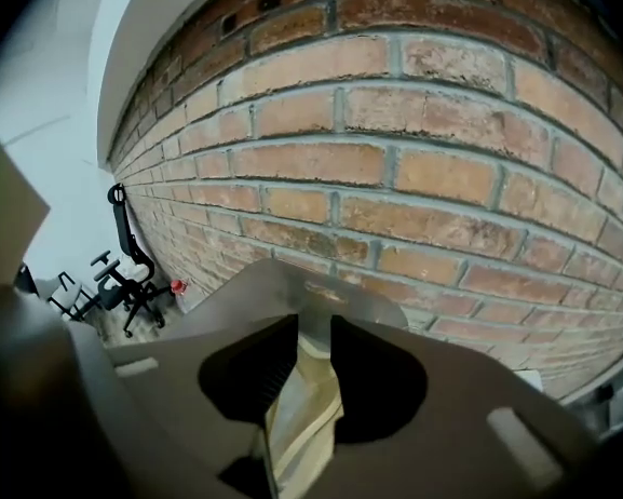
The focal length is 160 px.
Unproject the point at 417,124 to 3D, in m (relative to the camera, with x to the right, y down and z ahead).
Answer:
(0.100, -0.117, 0.112)

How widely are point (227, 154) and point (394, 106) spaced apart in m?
0.250

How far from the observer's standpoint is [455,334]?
22.5 cm

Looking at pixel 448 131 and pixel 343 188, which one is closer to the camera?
pixel 448 131

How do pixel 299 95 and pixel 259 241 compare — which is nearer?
pixel 299 95

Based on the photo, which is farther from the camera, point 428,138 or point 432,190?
point 432,190

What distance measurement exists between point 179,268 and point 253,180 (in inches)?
34.52

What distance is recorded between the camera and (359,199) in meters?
0.182

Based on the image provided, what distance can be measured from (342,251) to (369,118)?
17.0 cm

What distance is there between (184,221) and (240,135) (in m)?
0.389

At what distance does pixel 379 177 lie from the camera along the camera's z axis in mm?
158

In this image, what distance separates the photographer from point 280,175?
0.687ft

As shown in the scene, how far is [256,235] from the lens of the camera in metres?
0.301

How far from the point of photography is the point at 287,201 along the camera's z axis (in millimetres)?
227

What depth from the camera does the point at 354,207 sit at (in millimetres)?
190

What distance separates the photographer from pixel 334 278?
0.254 m

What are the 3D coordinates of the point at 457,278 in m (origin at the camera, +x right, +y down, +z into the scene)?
(0.195, 0.042, 0.174)
